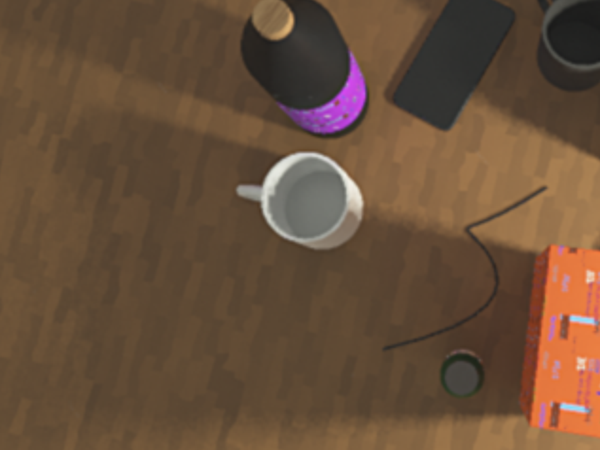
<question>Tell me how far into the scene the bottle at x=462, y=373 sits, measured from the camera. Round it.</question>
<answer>89 centimetres.</answer>
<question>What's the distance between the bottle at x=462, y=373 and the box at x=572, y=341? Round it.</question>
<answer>13 centimetres.</answer>
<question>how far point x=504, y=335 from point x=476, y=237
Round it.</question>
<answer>11 centimetres.</answer>
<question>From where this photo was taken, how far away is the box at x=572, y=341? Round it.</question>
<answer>79 centimetres.</answer>
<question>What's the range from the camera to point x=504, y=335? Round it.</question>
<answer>100 centimetres.</answer>
